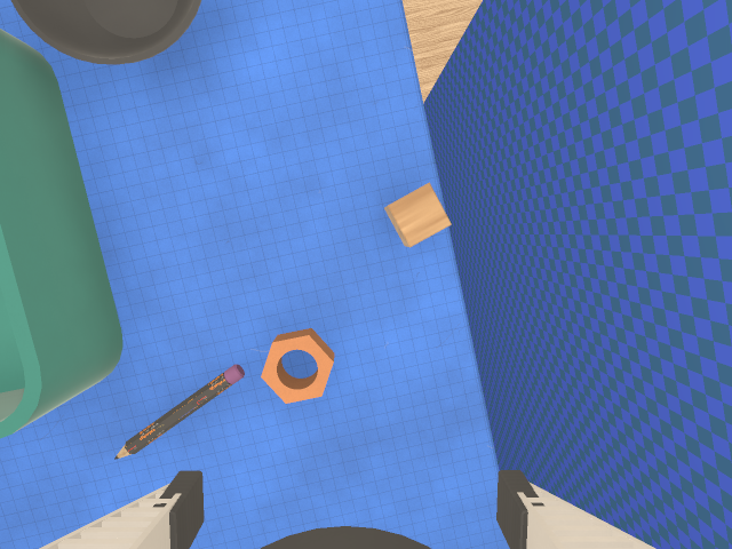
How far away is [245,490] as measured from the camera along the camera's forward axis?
0.294 meters

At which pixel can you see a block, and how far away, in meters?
(418, 215), 0.254 meters

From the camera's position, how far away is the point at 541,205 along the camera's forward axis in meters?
0.500

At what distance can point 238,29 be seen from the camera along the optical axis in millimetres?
267

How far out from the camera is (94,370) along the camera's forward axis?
253 millimetres

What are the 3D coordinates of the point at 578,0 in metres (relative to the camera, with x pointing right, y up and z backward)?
(0.168, 0.216, -0.352)

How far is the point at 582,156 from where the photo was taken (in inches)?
15.58

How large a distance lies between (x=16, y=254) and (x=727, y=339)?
399 mm

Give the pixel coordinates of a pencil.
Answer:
[182,411]

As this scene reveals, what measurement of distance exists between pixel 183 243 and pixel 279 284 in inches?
2.54

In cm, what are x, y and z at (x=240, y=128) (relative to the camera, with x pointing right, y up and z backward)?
(-7.7, 8.9, -27.3)

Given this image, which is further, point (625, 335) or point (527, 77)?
point (527, 77)

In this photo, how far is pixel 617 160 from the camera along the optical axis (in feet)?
1.147

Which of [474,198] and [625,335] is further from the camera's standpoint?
[474,198]

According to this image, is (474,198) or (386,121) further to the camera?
(474,198)

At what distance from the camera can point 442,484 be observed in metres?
0.299

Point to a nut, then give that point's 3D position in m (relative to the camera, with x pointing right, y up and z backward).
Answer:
(288, 382), at (-0.048, -0.067, -0.276)

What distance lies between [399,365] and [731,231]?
0.211m

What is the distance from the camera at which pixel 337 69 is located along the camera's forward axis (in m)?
0.271

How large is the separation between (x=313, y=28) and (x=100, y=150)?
0.149m
